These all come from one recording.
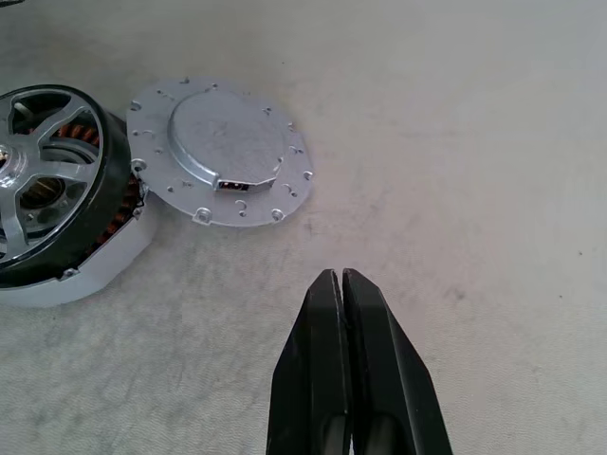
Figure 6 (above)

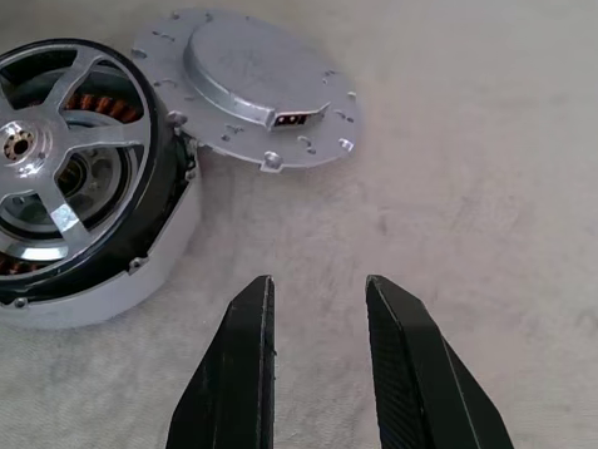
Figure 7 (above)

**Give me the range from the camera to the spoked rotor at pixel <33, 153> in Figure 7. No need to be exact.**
5 inches.

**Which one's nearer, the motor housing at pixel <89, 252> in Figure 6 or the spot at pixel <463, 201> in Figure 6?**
The motor housing at pixel <89, 252> in Figure 6.

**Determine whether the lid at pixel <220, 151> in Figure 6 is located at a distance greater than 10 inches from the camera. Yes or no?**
No.

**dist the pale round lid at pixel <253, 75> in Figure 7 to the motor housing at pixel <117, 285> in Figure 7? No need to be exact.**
3 inches.

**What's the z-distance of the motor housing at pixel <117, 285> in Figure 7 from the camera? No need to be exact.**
5 inches.

